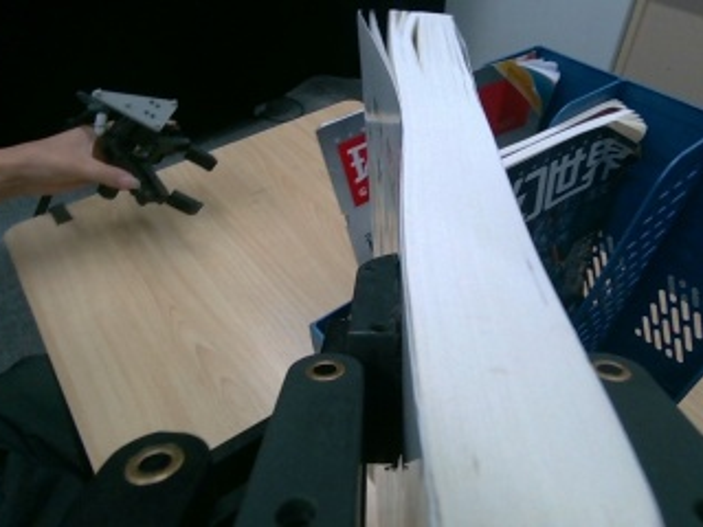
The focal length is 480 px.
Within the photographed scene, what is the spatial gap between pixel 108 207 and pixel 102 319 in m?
0.213

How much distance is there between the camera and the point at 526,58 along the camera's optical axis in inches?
14.97

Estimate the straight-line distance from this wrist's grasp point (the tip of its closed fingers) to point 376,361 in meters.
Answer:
0.035

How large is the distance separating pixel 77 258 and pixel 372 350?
66.5 cm

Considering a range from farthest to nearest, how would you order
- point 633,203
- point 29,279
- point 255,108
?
point 255,108 > point 29,279 > point 633,203

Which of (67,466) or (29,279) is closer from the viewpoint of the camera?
(67,466)

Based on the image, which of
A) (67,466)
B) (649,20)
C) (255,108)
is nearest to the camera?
(67,466)

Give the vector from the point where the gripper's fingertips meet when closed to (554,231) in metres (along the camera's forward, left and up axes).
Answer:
(0.251, -0.141, 0.032)

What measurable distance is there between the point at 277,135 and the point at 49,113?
3.798 ft

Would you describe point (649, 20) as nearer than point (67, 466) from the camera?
No

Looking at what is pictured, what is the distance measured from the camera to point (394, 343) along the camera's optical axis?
81mm

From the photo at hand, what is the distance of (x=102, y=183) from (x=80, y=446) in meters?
0.303

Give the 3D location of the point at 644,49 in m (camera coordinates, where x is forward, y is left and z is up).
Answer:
(1.364, -0.892, 0.653)

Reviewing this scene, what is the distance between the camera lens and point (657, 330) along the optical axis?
16.43 inches

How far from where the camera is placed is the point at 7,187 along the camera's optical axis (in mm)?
577

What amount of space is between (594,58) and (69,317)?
161.1 cm

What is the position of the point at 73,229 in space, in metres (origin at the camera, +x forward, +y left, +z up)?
(0.685, 0.377, 0.046)

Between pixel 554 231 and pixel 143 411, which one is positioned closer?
pixel 554 231

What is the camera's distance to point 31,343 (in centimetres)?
132.6

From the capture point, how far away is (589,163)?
0.339 metres

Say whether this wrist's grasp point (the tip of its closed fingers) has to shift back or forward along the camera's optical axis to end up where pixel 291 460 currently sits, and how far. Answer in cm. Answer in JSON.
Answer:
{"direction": "back", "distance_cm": 5.3}

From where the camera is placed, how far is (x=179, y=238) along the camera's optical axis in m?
0.661

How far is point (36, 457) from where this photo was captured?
0.546 meters

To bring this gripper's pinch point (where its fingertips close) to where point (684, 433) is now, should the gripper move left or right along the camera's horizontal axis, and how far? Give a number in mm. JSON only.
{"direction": "right", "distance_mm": 24}

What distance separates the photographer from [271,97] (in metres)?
2.025

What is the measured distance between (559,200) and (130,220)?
577 mm

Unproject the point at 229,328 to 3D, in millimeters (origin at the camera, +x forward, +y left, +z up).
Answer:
(550, 135, -73)
